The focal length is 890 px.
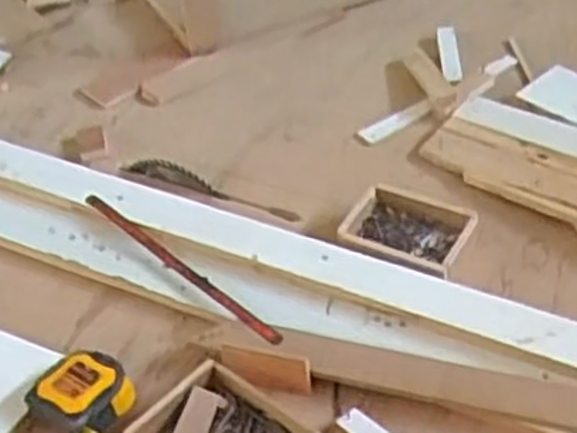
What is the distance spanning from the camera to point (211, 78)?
1271 millimetres

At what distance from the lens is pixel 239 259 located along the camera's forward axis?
94.7 cm

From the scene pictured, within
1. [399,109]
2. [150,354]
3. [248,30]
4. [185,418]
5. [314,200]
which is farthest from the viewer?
[248,30]

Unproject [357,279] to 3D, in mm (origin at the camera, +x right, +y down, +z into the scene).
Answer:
(72, 65, 922)

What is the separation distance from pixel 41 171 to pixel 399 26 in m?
0.603

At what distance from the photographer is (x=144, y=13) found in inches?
56.71

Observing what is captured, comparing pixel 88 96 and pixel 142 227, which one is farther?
pixel 88 96

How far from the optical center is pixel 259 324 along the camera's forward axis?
88.4cm

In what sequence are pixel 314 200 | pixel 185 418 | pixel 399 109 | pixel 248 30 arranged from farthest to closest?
pixel 248 30
pixel 399 109
pixel 314 200
pixel 185 418

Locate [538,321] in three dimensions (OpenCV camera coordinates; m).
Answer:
(0.239, 0.101, 0.833)

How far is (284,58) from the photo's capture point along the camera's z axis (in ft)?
4.376

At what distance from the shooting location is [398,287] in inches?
35.33

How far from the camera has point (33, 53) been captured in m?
1.332

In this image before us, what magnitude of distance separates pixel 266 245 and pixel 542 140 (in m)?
0.362

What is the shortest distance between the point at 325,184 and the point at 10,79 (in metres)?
0.497

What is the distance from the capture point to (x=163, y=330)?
0.930 m

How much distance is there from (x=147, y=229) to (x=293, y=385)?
0.875ft

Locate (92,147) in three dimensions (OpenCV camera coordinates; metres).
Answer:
(-0.241, -0.086, 1.161)

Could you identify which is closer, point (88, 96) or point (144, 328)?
point (144, 328)

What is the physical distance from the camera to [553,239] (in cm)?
96.0

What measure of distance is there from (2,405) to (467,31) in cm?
89.8

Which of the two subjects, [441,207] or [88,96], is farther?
[88,96]

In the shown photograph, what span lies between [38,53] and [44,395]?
65.1 centimetres
